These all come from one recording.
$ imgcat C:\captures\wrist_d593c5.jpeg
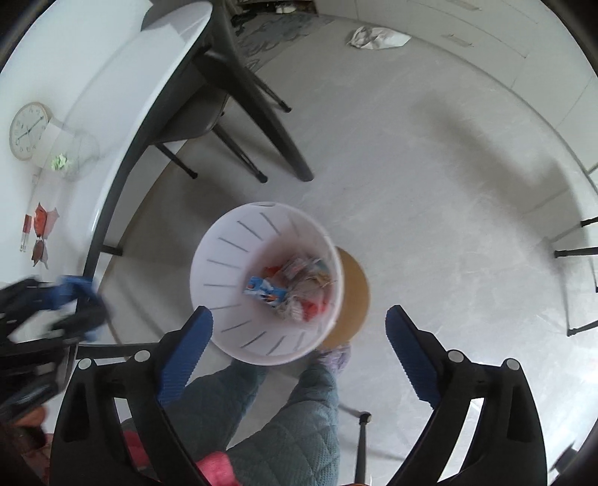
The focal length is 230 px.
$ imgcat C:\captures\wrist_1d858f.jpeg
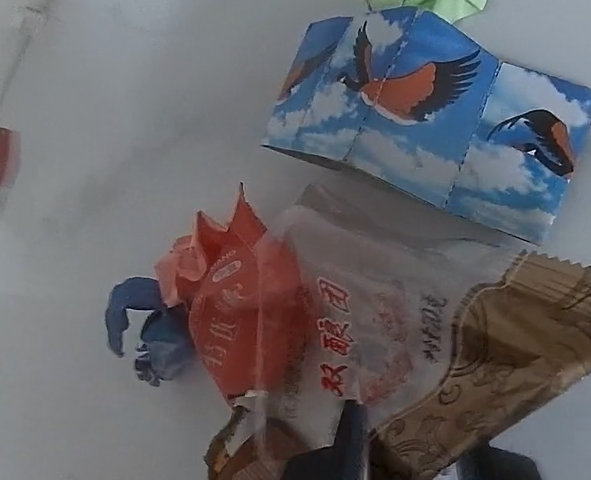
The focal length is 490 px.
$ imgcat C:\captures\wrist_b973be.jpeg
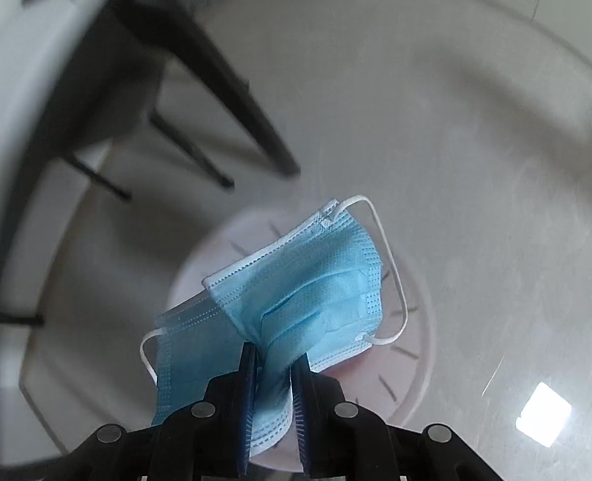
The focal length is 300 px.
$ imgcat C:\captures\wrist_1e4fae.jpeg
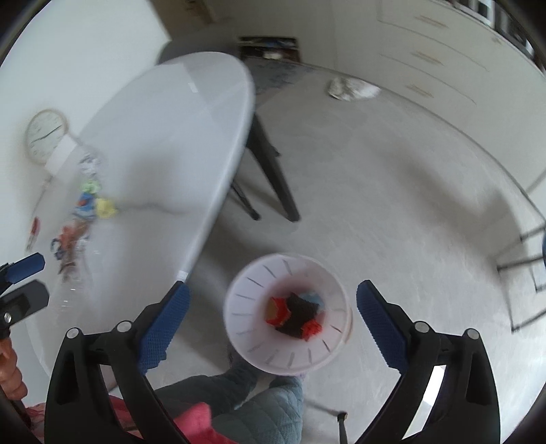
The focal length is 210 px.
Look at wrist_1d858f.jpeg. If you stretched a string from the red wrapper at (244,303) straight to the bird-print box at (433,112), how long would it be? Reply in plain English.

I get 0.08 m.

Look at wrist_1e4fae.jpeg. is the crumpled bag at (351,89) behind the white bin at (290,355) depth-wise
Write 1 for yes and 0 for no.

1

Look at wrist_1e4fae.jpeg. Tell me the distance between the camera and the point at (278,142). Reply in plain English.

Estimated at 1.25 m.

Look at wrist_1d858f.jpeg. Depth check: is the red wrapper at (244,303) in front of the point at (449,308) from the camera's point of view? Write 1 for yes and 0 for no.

0

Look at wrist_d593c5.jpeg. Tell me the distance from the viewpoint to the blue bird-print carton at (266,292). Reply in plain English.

Looks like 0.49 m.

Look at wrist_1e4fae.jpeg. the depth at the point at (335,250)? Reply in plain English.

About 0.93 m from the camera.

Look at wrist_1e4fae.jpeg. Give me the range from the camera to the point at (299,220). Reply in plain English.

Estimated at 1.02 m.

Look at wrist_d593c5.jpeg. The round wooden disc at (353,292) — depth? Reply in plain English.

0.56 m from the camera.

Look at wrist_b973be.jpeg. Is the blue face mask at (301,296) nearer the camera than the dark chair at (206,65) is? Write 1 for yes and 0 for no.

1

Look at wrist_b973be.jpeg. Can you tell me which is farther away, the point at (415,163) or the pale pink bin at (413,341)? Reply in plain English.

The point at (415,163) lies farther out.

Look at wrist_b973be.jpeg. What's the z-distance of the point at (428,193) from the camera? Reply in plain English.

The depth is 0.78 m.

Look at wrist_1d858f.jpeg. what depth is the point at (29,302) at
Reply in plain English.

Its depth is about 0.40 m.

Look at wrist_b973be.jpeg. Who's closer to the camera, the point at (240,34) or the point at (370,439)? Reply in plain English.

The point at (370,439) is in front.

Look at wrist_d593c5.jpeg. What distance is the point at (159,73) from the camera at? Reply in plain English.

Roughly 0.18 m.

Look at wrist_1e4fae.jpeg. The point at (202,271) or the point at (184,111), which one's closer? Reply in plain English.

Should be the point at (184,111).

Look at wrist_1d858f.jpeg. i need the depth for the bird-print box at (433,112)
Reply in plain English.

Roughly 0.13 m from the viewpoint.

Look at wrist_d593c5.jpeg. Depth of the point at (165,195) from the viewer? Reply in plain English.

Roughly 1.13 m.

